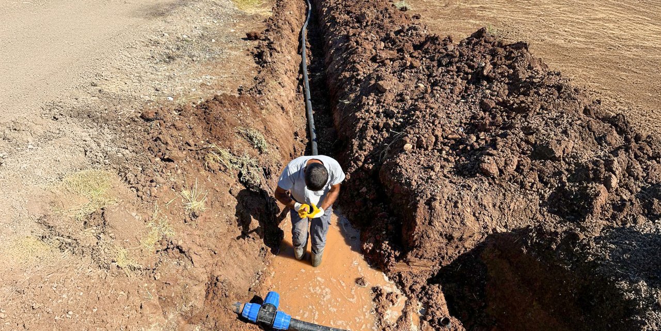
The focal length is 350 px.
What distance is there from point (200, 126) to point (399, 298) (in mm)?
3481

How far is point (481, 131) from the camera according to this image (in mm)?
5043

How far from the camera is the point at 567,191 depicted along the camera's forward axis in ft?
13.8

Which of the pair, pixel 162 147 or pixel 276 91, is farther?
pixel 276 91

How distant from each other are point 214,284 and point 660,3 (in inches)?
489

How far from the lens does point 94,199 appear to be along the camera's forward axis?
365cm

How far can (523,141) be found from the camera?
4.62m

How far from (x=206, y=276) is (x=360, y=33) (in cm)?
594

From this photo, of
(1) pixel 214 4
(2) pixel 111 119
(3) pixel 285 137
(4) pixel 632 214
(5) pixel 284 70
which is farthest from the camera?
(1) pixel 214 4

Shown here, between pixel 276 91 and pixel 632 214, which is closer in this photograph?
pixel 632 214

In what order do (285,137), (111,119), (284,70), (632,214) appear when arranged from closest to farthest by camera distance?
(632,214)
(111,119)
(285,137)
(284,70)

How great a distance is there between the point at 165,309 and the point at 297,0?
9890 mm

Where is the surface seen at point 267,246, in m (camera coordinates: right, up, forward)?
(-0.84, -1.08, 4.72)

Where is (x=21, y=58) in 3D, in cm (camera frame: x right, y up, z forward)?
(-481, 166, 548)

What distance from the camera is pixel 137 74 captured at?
5.70 m

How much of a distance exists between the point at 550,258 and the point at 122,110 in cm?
555

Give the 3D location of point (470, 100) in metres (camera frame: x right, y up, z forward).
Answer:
(2.19, 1.02, 5.52)

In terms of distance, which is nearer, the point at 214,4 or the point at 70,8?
the point at 70,8

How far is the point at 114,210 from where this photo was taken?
3605 mm

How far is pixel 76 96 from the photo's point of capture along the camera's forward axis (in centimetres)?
485

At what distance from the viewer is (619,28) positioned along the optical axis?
26.9 feet

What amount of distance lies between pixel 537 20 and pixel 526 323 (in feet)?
25.8

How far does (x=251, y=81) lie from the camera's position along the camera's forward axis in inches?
249
